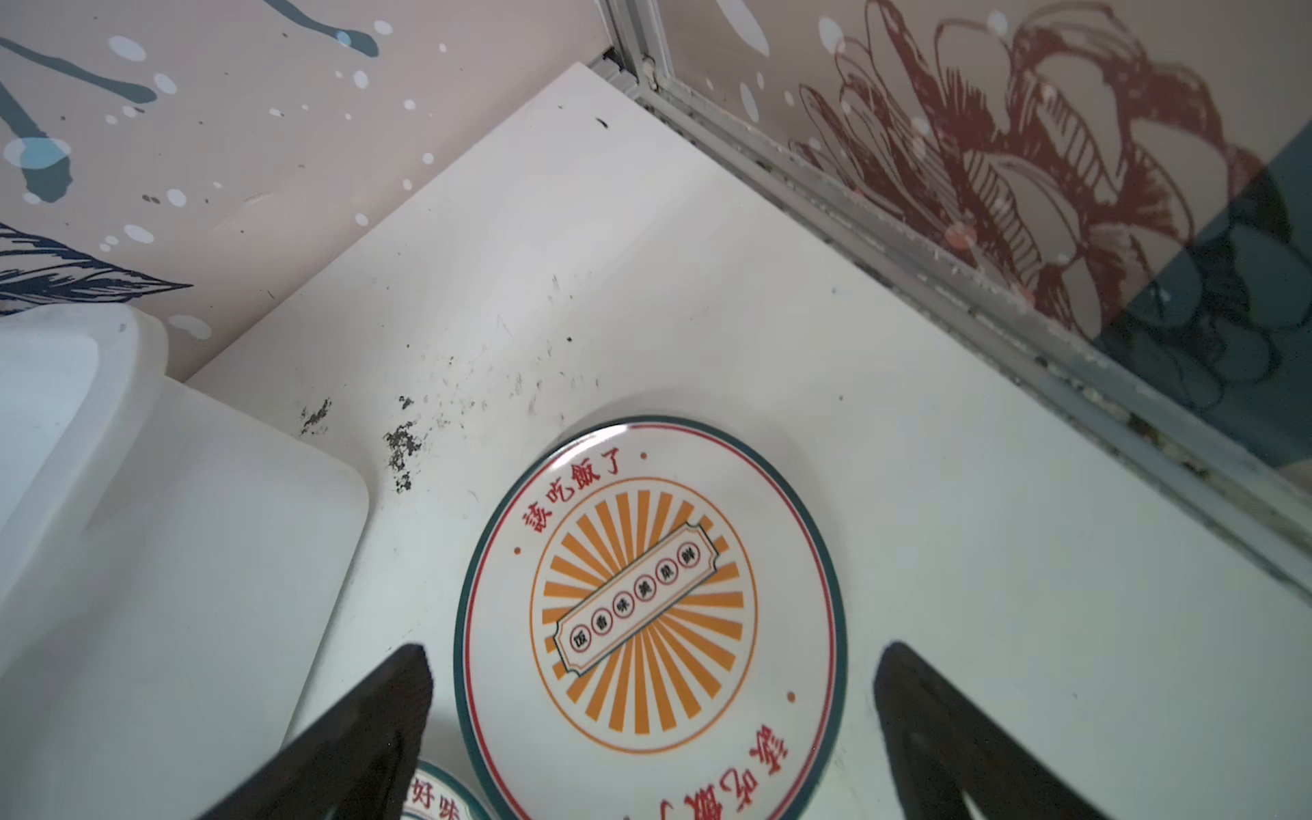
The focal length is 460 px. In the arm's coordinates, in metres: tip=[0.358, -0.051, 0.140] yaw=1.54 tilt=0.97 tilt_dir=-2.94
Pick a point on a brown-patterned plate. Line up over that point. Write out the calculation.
Brown-patterned plate: at (650, 568)
Spot straight below the gripper: (742, 656)
Gap right in the picture ~ -0.042 m
Gap up in the picture ~ 0.037 m
Picture right, in the arm's axes = (cos(yaw), sin(yaw)) = (cos(1.54), sin(1.54)) = (0.031, 1.000)
Picture up, in the arm's axes = (-sin(yaw), cos(yaw)) = (-1.000, 0.031)
Move = gap right * picture right + gap up * picture up = -0.042 * (0.031, 1.000) + 0.037 * (-1.000, 0.031) = (-0.038, -0.041) m
Target = tip + move = (0.358, -0.051) + (-0.038, -0.041) = (0.320, -0.092) m
Distance to move = sqrt((-0.038)**2 + (-0.041)**2) = 0.056 m
Lined up before the move (within 0.02 m)? 0.056 >= 0.02, so no
